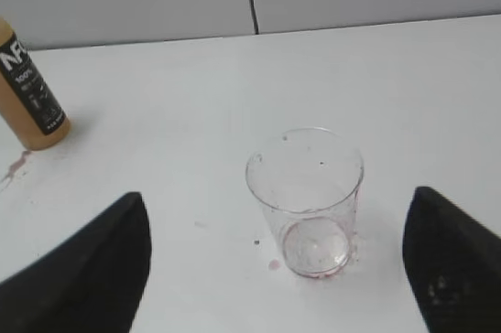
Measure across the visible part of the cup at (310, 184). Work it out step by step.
True size ≈ 10.2 cm
Opposite edges: (285, 133), (348, 261)
Apparent size = √((348 − 285)² + (261 − 133)²) = 143 px
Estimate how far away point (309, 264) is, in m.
0.304
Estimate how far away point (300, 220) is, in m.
0.259
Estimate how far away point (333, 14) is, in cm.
54.2
